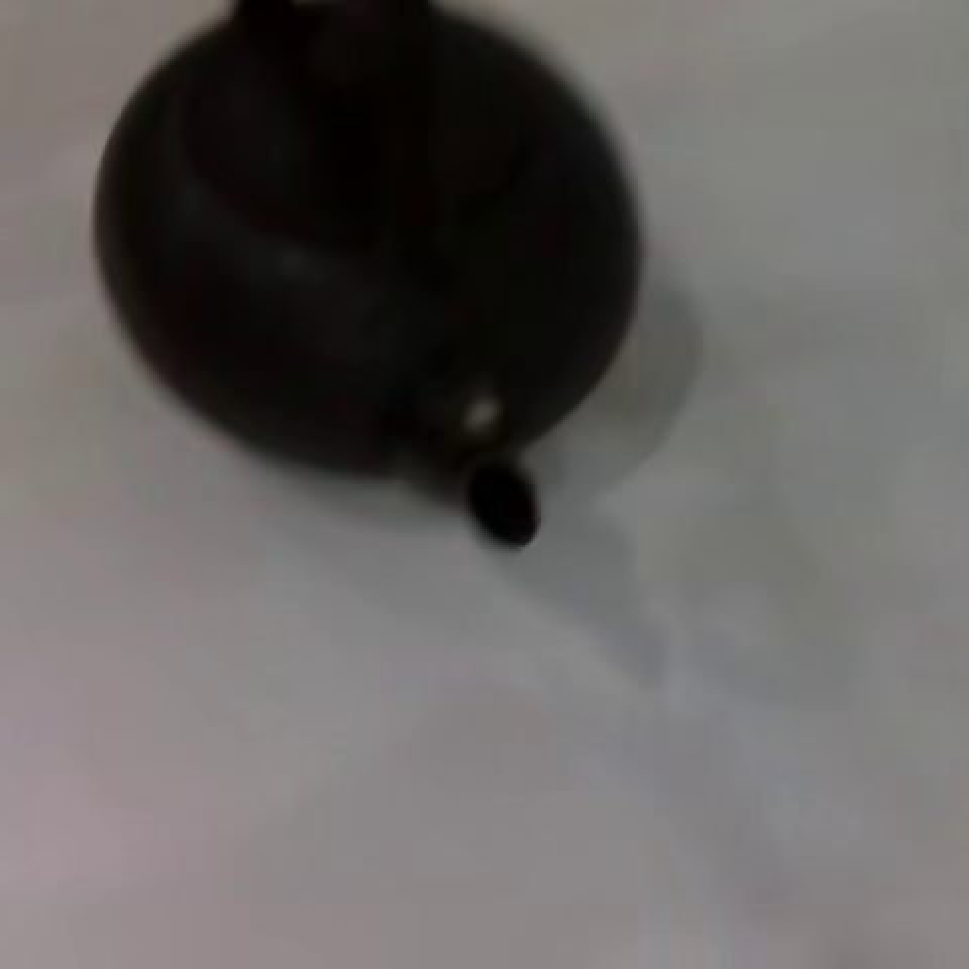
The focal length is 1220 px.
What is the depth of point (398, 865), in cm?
26.2
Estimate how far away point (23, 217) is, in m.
0.326
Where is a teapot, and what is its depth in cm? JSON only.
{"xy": [368, 225], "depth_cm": 24.3}
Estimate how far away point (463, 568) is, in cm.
29.6
